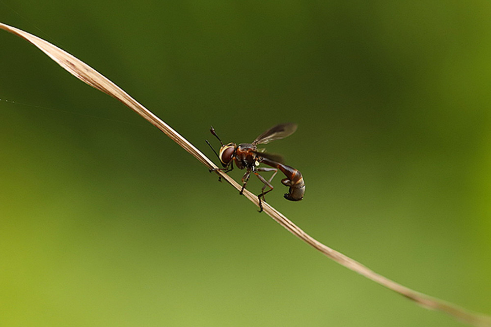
Q: Tell me the distance between the camera and the fly seen at (x=259, y=157). In centimeters, please.
A: 6.3
